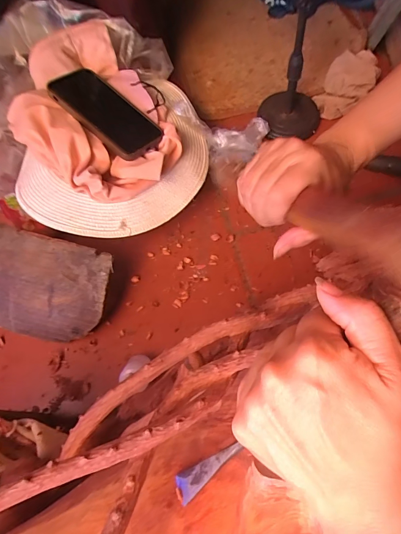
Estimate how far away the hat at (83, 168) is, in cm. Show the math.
Edges: (99, 20), (99, 238)
Real span ≈ 32.2 cm
Span in pixels = 238 − 20 = 218 px
Focal length ≈ 340 px
Distance = focal length × real span / span in pixels = 340 × 32.2 / 218 = 50.2 cm
